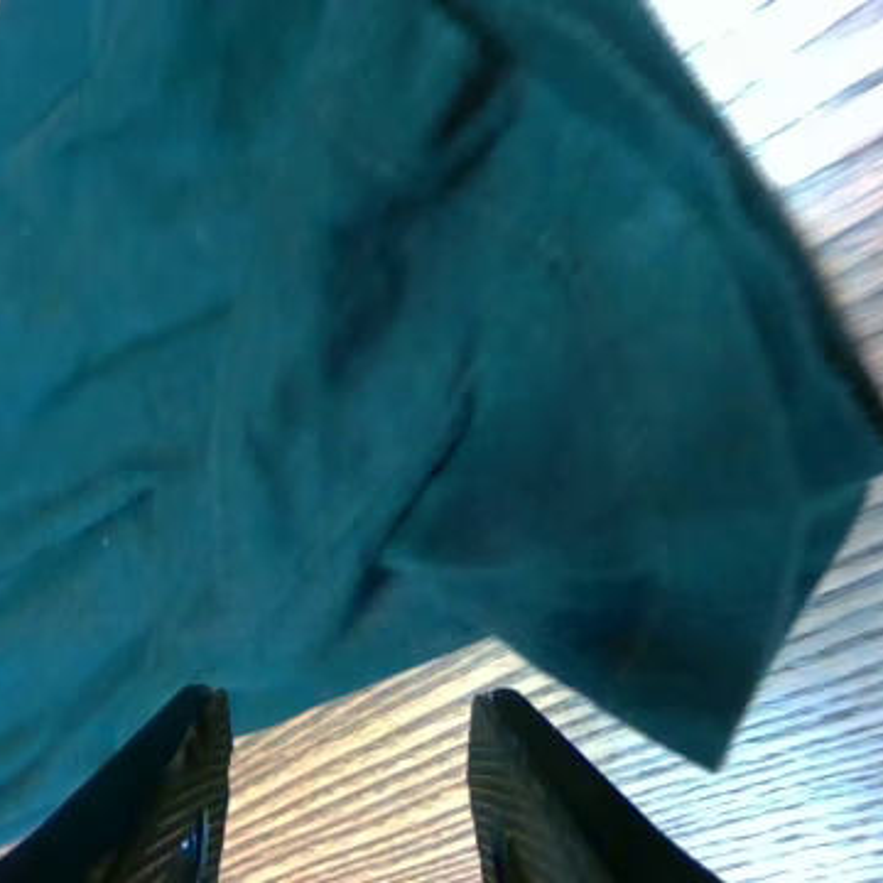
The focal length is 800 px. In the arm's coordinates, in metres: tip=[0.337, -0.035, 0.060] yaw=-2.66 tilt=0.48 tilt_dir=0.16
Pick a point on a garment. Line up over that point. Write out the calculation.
Garment: at (312, 366)
Spot straight below the gripper: (493, 542)
Gap right in the image: about -0.037 m
Gap up in the image: about 0.030 m
Image right, in the arm's axes = (cos(yaw), sin(yaw)) = (cos(-2.66), sin(-2.66)) = (-0.886, -0.463)
Image up, in the arm's axes = (-sin(yaw), cos(yaw)) = (0.463, -0.886)
Move = gap right * image right + gap up * image up = -0.037 * (-0.886, -0.463) + 0.030 * (0.463, -0.886) = (0.047, -0.009) m
Target = tip + move = (0.337, -0.035) + (0.047, -0.009) = (0.384, -0.044) m
Distance to move = sqrt(0.047^2 + (-0.009)^2) = 0.048 m
Lined up before the move (within 0.02 m)? 0.048 >= 0.02, so no
